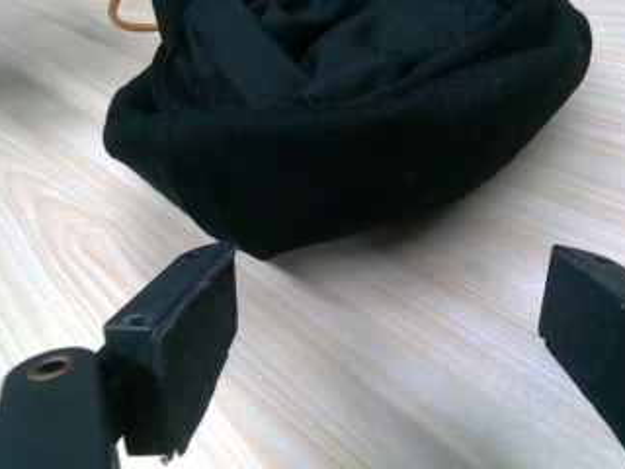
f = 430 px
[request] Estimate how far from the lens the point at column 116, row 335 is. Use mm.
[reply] Looks like 66 mm.
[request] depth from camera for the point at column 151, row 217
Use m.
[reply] The camera is 0.224 m from the point at column 151, row 217.
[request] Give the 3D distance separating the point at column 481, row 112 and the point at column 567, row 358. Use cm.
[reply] approx 7.9 cm
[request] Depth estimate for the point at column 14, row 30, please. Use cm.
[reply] Looks like 43.4 cm.
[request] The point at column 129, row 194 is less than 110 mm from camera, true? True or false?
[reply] false
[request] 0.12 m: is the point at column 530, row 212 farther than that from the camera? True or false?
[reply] true
